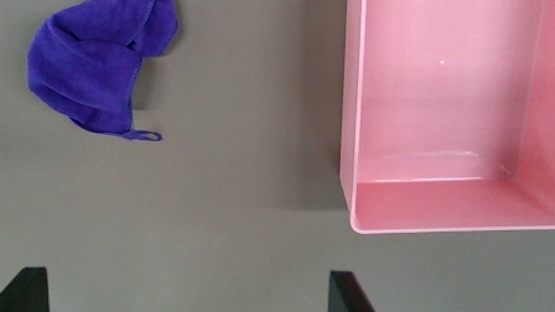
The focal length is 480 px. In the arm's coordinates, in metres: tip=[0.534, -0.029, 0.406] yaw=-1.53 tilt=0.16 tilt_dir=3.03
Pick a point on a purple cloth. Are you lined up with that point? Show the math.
Purple cloth: at (88, 48)
Going straight down, the gripper lands at: (219, 62)
Gap right in the image ≈ -0.136 m
Gap up in the image ≈ 0.027 m
Image right, in the arm's axes = (cos(yaw), sin(yaw)) = (cos(-1.53), sin(-1.53)) = (0.041, -0.999)
Image up, in the arm's axes = (-sin(yaw), cos(yaw)) = (0.999, 0.041)
Move = gap right × image right + gap up × image up = -0.136 × (0.041, -0.999) + 0.027 × (0.999, 0.041) = (0.021, 0.137) m
Goal = tip + move = (0.534, -0.029) + (0.021, 0.137) = (0.555, 0.108) m
Distance to move = √(0.021² + 0.137²) = 0.139 m
Lined up (within 0.02 m)? 0.139 ≥ 0.02, so no
